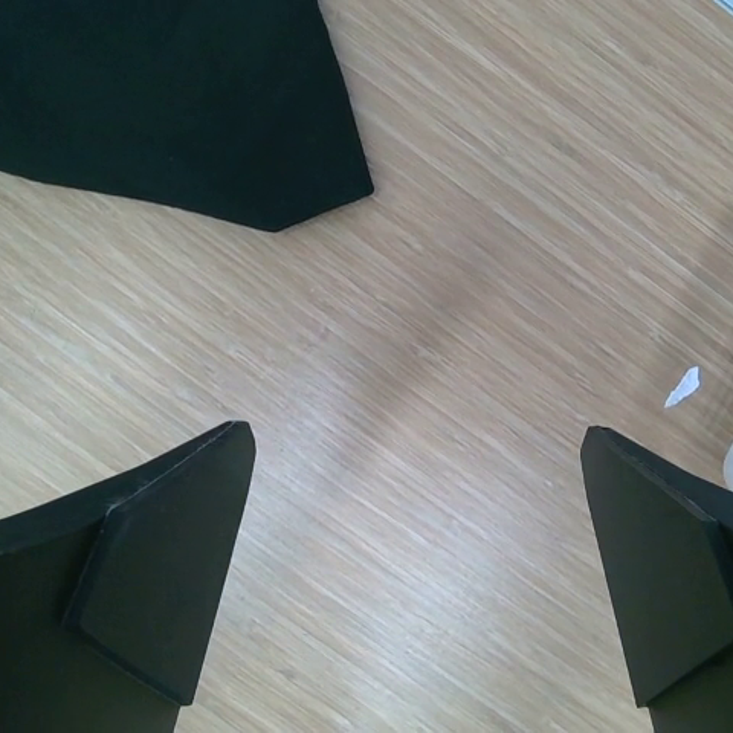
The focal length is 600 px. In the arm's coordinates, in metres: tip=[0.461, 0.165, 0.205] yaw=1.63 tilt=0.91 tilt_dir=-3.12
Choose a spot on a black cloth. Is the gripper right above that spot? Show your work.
Black cloth: at (196, 106)
Spot straight below the gripper: (404, 409)
Error right in the picture ≈ -0.114 m
Error up in the picture ≈ 0.165 m
Picture right, in the arm's axes = (cos(yaw), sin(yaw)) = (cos(1.63), sin(1.63)) = (-0.059, 0.998)
Picture up, in the arm's axes = (-sin(yaw), cos(yaw)) = (-0.998, -0.059)
Move = error right × picture right + error up × picture up = -0.114 × (-0.059, 0.998) + 0.165 × (-0.998, -0.059) = (-0.158, -0.124) m
New position = tip + move = (0.461, 0.165) + (-0.158, -0.124) = (0.303, 0.041) m
Length of the move = √((-0.158)² + (-0.124)²) = 0.201 m
Lined up (within 0.02 m)? 0.201 ≥ 0.02, so no
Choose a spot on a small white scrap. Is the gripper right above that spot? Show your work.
Small white scrap: at (687, 385)
Spot straight below the gripper: (404, 409)
Error right in the picture ≈ 0.162 m
Error up in the picture ≈ 0.014 m
Picture right, in the arm's axes = (cos(yaw), sin(yaw)) = (cos(1.63), sin(1.63)) = (-0.059, 0.998)
Picture up, in the arm's axes = (-sin(yaw), cos(yaw)) = (-0.998, -0.059)
Move = error right × picture right + error up × picture up = 0.162 × (-0.059, 0.998) + 0.014 × (-0.998, -0.059) = (-0.024, 0.161) m
New position = tip + move = (0.461, 0.165) + (-0.024, 0.161) = (0.437, 0.326) m
Length of the move = √((-0.024)² + 0.161²) = 0.163 m
Lined up (within 0.02 m)? 0.163 ≥ 0.02, so no
